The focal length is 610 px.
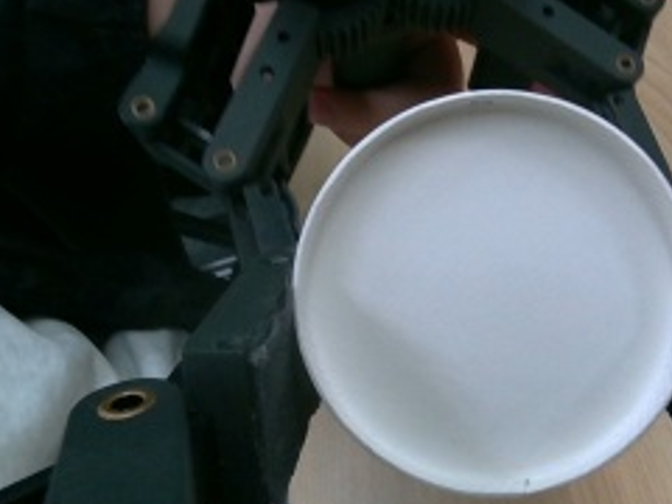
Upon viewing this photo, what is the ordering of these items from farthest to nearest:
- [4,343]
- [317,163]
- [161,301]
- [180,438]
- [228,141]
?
[317,163] → [161,301] → [4,343] → [228,141] → [180,438]

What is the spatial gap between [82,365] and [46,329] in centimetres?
3.1

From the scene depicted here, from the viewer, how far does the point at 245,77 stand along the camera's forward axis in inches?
5.83

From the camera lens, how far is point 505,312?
0.08 meters

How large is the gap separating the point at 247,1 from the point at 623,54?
0.10 metres

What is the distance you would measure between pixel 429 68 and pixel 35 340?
0.714ft

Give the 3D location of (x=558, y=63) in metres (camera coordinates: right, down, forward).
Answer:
(0.059, -0.050, 0.154)

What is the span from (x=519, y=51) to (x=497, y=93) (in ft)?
0.29

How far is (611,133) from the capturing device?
0.08m

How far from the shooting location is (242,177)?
0.14 m

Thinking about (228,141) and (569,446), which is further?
(228,141)

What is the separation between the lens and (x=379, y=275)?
3.35 inches

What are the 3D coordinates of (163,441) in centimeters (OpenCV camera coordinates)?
(-1.7, 1.9, 6.5)

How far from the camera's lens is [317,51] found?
0.16 metres

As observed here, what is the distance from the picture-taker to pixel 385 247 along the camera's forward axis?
0.279 ft

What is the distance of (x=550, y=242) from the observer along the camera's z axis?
3.18 inches

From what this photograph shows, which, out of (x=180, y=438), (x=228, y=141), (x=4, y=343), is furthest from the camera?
(x=4, y=343)

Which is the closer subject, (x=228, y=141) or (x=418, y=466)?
(x=418, y=466)

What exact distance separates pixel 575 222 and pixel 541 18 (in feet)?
0.30

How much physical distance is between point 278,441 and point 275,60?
0.10 m

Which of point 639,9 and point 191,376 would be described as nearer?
point 191,376

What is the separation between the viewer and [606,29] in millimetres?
156

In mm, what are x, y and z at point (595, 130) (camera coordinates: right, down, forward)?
(35, -17, 79)
